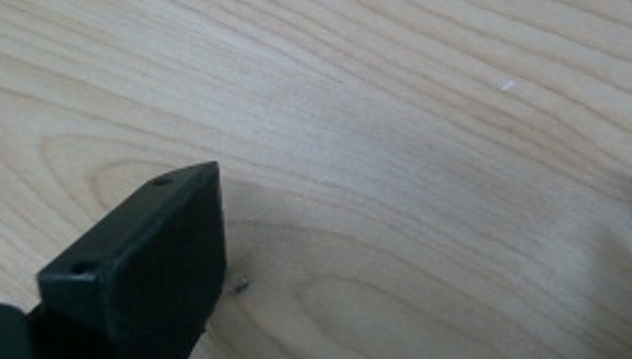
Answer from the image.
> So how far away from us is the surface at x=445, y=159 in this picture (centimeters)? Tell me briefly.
Somewhere near 11.1 cm.
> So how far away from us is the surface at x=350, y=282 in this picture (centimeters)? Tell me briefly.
Somewhere near 10.2 cm.
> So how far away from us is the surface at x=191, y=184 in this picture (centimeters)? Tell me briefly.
Somewhere near 8.4 cm.
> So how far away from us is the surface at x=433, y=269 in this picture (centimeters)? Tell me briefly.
Somewhere near 10.1 cm.
